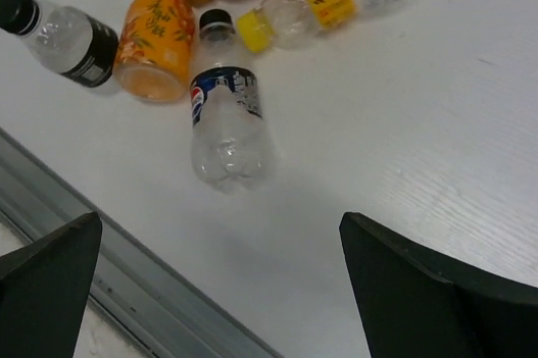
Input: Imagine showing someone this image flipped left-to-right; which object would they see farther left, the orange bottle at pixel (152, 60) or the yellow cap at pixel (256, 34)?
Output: The yellow cap
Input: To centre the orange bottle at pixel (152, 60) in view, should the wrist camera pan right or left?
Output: Left
